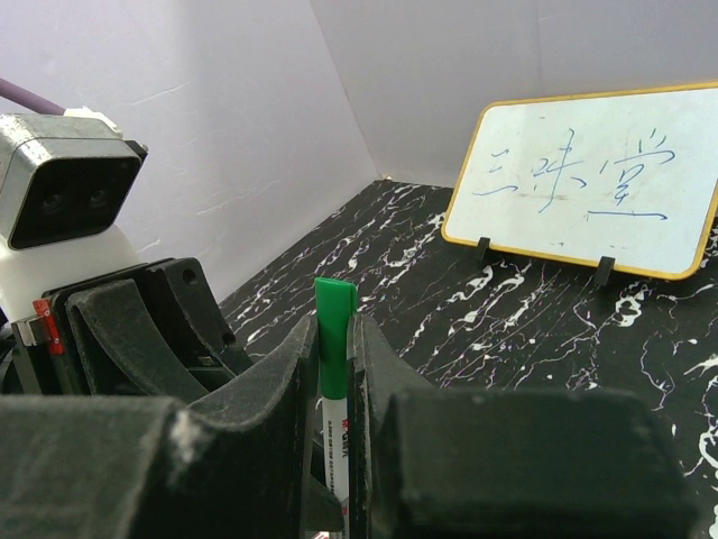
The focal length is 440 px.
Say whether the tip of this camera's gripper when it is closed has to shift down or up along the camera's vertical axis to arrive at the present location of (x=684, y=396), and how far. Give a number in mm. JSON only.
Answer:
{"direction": "down", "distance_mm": 83}

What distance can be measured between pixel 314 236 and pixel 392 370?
0.745 m

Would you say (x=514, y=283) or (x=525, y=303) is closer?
(x=525, y=303)

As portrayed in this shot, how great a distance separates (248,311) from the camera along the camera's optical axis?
70.5 centimetres

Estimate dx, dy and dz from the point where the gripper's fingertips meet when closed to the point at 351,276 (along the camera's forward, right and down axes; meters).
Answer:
(0.525, -0.004, -0.012)

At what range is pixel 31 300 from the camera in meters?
0.152

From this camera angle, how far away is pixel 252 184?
78.8cm

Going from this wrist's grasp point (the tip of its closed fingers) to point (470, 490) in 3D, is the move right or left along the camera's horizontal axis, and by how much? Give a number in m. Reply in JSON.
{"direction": "right", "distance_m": 0.016}

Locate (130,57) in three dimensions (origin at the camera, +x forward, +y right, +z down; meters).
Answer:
(0.630, -0.331, -0.311)

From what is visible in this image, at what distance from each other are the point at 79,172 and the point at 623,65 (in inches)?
22.43

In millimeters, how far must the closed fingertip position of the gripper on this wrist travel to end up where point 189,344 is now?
69

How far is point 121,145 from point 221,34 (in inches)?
25.42

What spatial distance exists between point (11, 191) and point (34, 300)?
3.9 cm

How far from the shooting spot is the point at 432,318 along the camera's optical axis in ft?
1.759

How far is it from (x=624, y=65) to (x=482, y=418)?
1.985 feet

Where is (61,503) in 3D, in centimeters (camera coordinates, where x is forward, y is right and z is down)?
(2.9, -2.0, 1.5)

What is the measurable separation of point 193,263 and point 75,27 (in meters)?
0.595

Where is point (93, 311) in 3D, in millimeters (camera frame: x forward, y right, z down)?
(145, -88, 13)

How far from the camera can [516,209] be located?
0.549 meters

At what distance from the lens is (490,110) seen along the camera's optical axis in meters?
0.621

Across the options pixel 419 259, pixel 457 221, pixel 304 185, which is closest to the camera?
pixel 457 221

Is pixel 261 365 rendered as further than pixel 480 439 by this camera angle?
Yes

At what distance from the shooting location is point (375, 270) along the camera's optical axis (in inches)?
26.15

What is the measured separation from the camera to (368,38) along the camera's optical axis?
740 millimetres

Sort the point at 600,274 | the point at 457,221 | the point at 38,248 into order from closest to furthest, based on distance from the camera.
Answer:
the point at 38,248 → the point at 600,274 → the point at 457,221

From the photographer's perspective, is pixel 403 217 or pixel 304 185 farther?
pixel 304 185

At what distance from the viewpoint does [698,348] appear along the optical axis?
381mm
